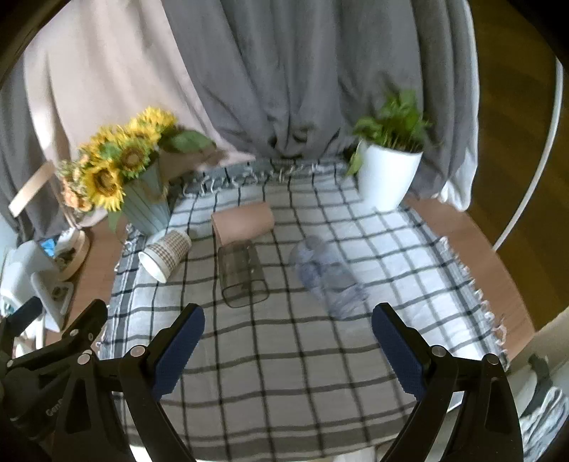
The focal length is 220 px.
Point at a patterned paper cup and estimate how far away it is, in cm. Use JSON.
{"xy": [165, 254], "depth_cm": 33.9}
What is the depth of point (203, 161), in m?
0.539
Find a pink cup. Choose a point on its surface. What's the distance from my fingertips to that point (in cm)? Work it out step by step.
Where the fingertips would meet: at (289, 304), depth ≈ 12.9 cm
Pink cup: at (244, 221), depth ≈ 37.4 cm
Ahead = object depth - fingertip depth = 37.4 - 12.9 = 24.5 cm
Right of the fingertips ≈ -7.6 cm
Down from the fingertips ≈ -7.5 cm
Straight-line distance = √(ahead² + right² + down²) = √(24.5² + (-7.6)² + (-7.5)²) = 26.7 cm
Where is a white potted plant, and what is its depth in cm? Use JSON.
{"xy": [388, 167], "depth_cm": 36.9}
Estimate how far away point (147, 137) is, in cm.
30.3
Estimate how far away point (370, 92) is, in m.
0.400
